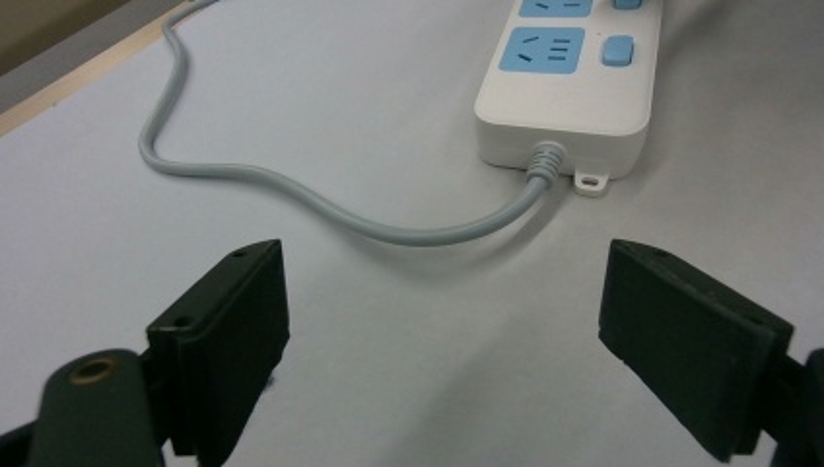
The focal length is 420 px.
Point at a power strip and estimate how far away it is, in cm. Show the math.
Location: (564, 98)
Edge pixels: (484, 81), (650, 101)
Apparent span = sqrt((650 - 484)**2 + (101 - 81)**2) = 167 px
Real span ~ 6.9 cm
Distance = focal length * real span / apparent span = 420 * 6.9 / 167 = 17.4 cm
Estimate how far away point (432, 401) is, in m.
0.150
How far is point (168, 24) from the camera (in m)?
0.366
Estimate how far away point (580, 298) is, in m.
0.159
